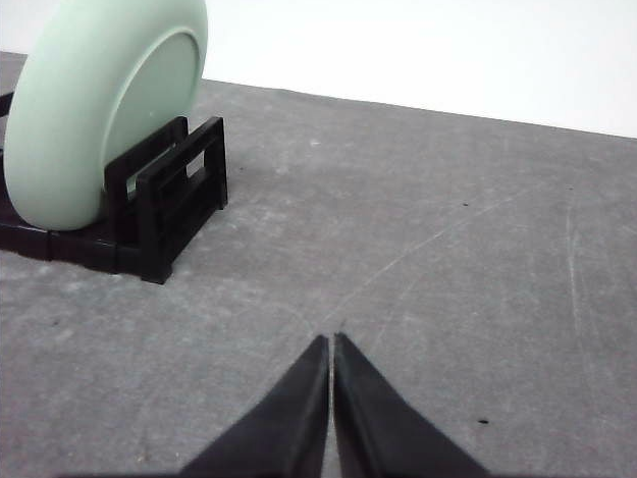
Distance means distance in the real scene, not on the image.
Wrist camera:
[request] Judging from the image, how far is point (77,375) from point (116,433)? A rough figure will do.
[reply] 5 centimeters
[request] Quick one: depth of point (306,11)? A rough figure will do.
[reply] 64 centimeters
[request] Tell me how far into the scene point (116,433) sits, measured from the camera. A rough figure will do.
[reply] 22 centimeters
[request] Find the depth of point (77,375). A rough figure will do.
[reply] 25 centimeters
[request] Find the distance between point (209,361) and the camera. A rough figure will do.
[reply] 26 centimeters
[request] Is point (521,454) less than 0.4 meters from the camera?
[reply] Yes
